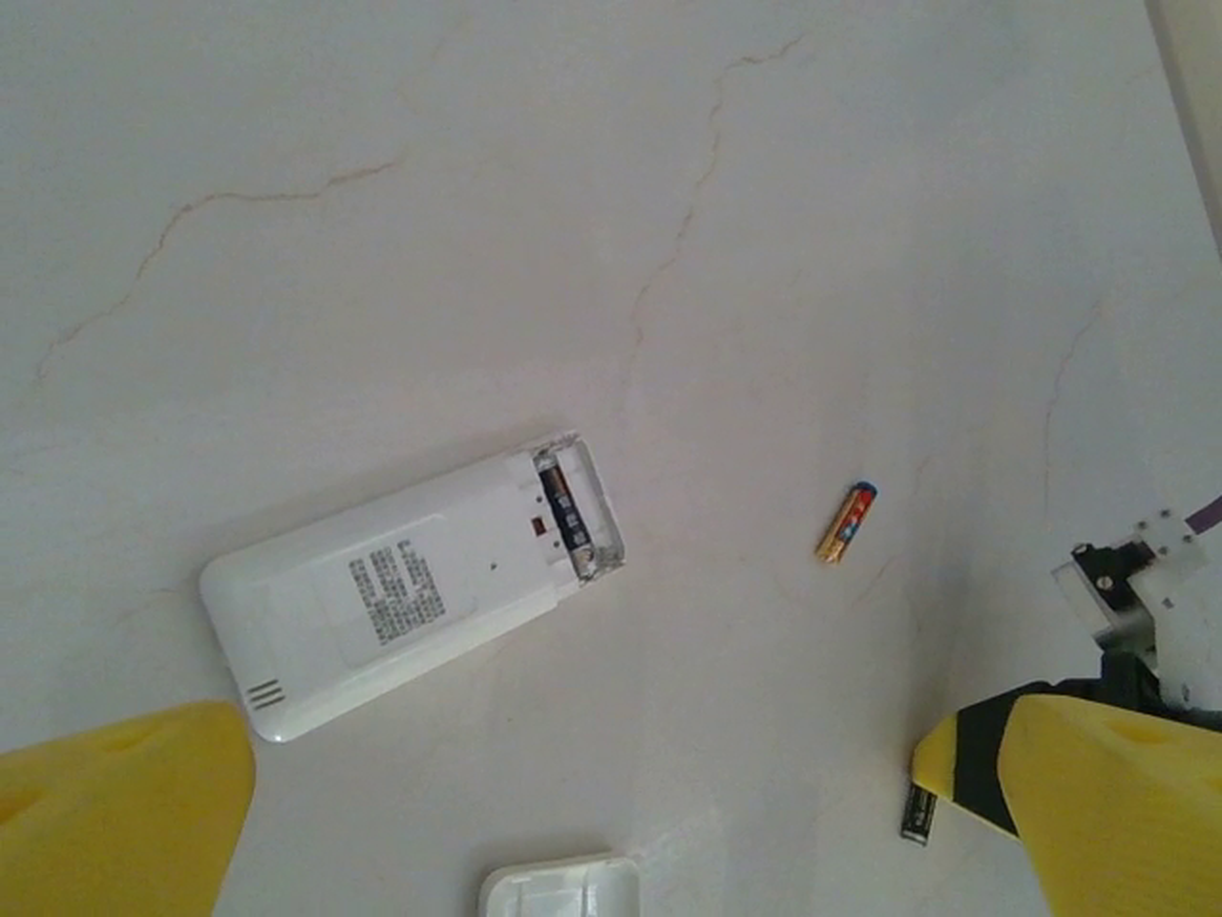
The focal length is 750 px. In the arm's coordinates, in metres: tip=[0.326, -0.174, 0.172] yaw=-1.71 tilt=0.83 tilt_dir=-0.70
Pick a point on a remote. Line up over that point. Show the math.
Remote: at (411, 593)
Spot straight below the gripper: (375, 681)
Offset right in the picture: about 0.008 m
Offset up in the picture: about 0.025 m
Picture right, in the arm's axes = (cos(yaw), sin(yaw)) = (cos(-1.71), sin(-1.71)) = (-0.139, -0.990)
Picture up, in the arm's axes = (-sin(yaw), cos(yaw)) = (0.990, -0.139)
Move = offset right * picture right + offset up * picture up = 0.008 * (-0.139, -0.990) + 0.025 * (0.990, -0.139) = (0.024, -0.011) m
Goal = tip + move = (0.326, -0.174) + (0.024, -0.011) = (0.350, -0.185) m
Length of the move = sqrt(0.024^2 + (-0.011)^2) = 0.026 m
Lined up already (within 0.02 m)? 0.026 >= 0.02, so no
